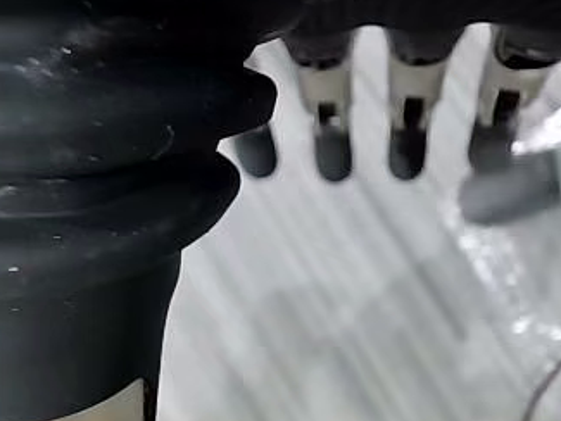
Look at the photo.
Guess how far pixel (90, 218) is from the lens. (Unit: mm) 59
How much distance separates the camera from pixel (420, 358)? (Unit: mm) 555
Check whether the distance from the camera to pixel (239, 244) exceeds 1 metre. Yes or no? no
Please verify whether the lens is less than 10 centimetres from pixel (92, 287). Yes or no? yes
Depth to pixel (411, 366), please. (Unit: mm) 558
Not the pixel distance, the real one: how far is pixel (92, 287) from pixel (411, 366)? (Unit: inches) 21.5
